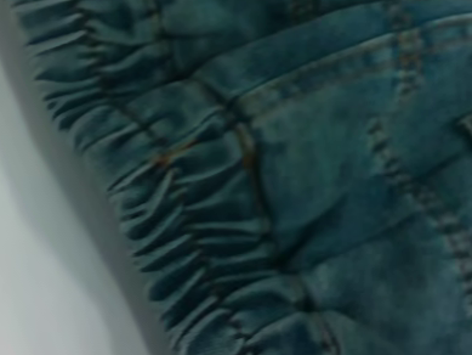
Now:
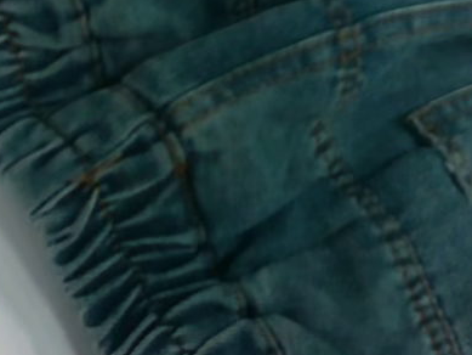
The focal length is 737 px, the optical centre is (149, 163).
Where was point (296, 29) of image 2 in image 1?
[355, 32]
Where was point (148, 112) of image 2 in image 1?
[218, 104]
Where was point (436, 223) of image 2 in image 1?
out of view
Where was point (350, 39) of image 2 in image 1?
[409, 42]
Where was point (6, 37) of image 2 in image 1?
[84, 32]
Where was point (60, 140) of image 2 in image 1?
[135, 125]
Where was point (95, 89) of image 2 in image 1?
[167, 82]
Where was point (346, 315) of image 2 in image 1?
[404, 305]
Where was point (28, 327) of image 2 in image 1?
[100, 305]
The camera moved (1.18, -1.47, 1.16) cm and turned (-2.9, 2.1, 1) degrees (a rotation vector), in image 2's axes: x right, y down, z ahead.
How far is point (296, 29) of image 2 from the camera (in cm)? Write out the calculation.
In image 1: (355, 32)
Lens distortion: small
Corrected for the turn = (355, 32) rotated by (2.9, -2.1, -1) degrees = (326, -9)
Parallax in y = -9 - 29 = -38 px
Pixels from centre = -9 - 163 = -172 px
Depth = (focal length · move down - pixels from centre · move ahead) / parallax = (737 · (-1.47) - (-172) · 1.16) / (-38) = (-1083.39 - (-199.52)) / (-38) = -883.87 / (-38) = 23.3 cm
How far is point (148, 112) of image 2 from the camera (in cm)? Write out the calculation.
In image 1: (218, 104)
Lens distortion: small
Corrected for the turn = (218, 104) rotated by (2.9, -2.1, -1) degrees = (190, 66)
Parallax in y = 66 - 112 = -46 px
Pixels from centre = 66 - 163 = -97 px
Depth = (focal length · move down - pixels from centre · move ahead) / parallax = (737 · (-1.47) - (-97) · 1.16) / (-46) = (-1083.39 - (-112.52)) / (-46) = -970.87 / (-46) = 21.1 cm
